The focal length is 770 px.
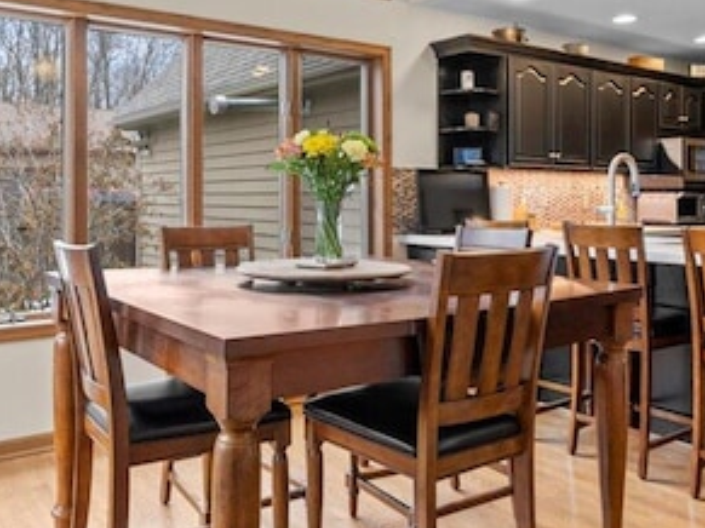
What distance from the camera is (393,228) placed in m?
4.98

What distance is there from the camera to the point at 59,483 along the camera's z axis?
8.74ft

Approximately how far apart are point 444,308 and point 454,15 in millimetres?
3903

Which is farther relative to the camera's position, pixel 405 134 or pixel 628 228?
pixel 405 134

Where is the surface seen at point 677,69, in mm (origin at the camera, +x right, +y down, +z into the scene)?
(2993, -1809, 6998)

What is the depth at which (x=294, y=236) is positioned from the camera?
456cm

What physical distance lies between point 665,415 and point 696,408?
62 cm

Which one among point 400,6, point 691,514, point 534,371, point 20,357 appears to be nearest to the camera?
point 534,371

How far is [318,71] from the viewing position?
15.3 ft

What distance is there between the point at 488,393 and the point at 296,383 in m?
0.49

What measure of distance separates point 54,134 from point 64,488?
183cm

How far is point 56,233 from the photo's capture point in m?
3.79

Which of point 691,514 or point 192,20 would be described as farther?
point 192,20

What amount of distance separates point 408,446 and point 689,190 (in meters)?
5.55

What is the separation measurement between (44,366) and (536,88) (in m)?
3.59

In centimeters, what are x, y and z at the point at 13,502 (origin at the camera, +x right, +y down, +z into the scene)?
(-133, 92, 311)

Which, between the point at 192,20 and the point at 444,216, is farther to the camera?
the point at 444,216

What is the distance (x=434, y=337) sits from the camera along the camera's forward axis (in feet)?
5.73

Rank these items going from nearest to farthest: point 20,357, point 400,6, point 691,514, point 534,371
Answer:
point 534,371
point 691,514
point 20,357
point 400,6

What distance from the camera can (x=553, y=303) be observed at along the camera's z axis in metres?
2.10

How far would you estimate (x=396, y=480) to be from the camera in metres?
3.27

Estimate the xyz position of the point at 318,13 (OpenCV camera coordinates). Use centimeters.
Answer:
(-20, -150, 448)

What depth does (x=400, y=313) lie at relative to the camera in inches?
72.6
